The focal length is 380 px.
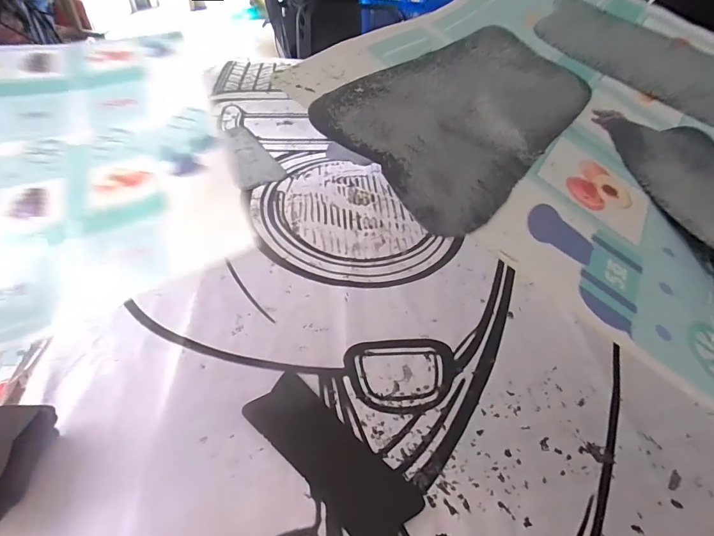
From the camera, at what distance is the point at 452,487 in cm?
37.4

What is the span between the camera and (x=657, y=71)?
31.7 centimetres

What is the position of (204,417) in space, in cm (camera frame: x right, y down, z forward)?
(-16.0, 15.7, 40.1)

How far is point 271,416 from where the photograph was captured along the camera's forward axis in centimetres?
40.9

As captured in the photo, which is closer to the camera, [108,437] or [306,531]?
[306,531]

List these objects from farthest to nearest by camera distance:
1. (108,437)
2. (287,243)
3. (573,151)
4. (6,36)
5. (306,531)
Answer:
(6,36) → (287,243) → (108,437) → (306,531) → (573,151)

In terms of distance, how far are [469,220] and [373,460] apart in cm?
30.8

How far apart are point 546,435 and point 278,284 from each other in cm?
37.5

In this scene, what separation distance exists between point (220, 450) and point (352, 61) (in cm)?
36.8

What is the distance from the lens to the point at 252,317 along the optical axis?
49.6cm

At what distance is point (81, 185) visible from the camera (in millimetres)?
381

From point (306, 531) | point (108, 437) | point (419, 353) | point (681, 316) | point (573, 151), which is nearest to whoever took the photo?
point (681, 316)

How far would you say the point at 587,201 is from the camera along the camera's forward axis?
0.217 m

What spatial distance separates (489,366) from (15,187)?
0.552 meters

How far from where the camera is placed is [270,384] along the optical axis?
1.415ft

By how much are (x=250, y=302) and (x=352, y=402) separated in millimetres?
192

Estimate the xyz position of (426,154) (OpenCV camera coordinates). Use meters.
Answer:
(0.034, -0.055, 0.186)

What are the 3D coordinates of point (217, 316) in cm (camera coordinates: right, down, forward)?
(-17.9, 6.3, 49.0)

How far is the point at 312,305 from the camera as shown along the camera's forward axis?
1.697 feet

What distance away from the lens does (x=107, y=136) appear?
1.419 feet

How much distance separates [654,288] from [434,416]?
287 millimetres

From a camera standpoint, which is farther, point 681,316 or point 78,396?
point 78,396
